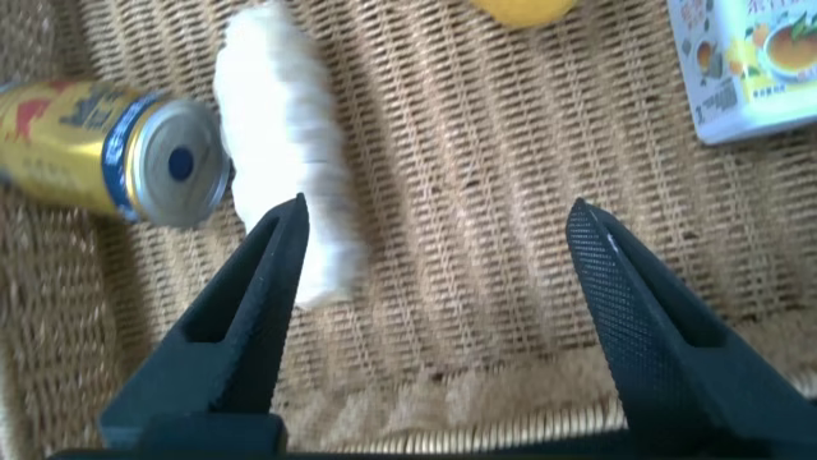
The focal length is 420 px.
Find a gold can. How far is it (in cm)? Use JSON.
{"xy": [111, 151], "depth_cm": 17.7}
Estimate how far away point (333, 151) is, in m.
0.202
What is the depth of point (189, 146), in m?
0.203
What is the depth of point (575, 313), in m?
0.206
